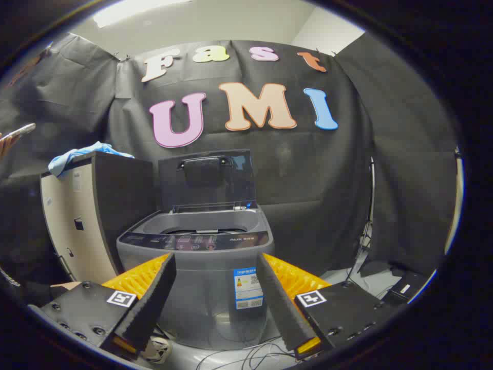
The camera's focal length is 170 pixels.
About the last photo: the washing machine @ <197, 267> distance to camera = 248 mm
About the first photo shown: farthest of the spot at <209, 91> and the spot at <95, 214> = the spot at <209, 91>
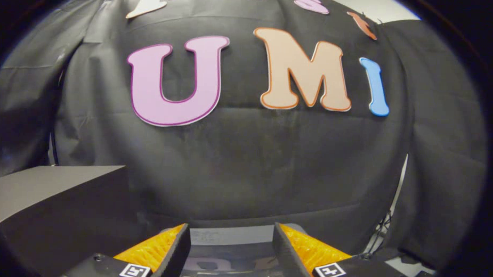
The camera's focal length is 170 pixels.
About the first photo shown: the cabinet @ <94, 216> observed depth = 233 mm
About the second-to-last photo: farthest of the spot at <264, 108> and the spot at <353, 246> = the spot at <353, 246>
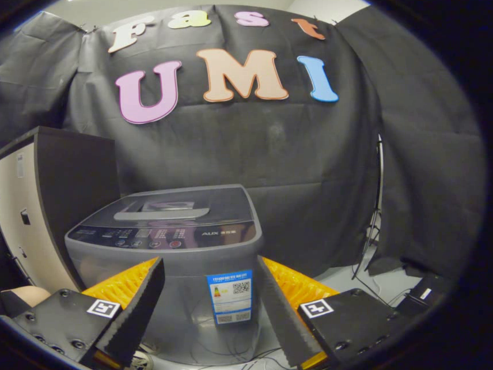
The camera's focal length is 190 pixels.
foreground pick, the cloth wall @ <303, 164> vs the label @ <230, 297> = the label
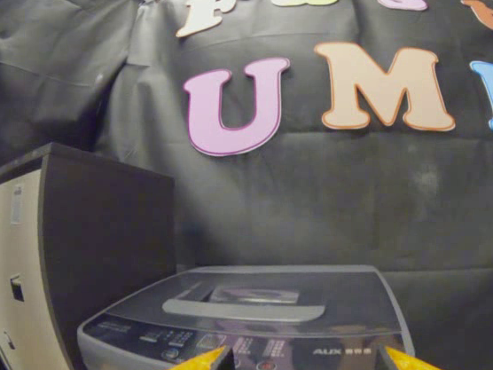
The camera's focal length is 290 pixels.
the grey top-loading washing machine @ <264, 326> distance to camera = 250 mm
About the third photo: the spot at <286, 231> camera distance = 745 mm
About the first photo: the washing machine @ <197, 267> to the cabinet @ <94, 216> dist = 245 mm
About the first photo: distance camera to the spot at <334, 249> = 816 mm
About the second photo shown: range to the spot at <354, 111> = 513 mm
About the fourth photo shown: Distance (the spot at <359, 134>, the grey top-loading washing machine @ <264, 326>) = 537 mm
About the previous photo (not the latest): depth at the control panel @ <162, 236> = 242 mm
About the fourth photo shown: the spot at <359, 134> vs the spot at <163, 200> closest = the spot at <163, 200>
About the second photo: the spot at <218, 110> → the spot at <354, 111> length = 447 mm
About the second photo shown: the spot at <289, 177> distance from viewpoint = 490 mm
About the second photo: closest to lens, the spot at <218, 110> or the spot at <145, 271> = the spot at <145, 271>
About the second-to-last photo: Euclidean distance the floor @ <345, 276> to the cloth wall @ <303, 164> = 856 mm
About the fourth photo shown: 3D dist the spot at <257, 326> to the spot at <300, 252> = 398 mm
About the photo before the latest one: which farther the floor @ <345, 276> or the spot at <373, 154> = the floor @ <345, 276>
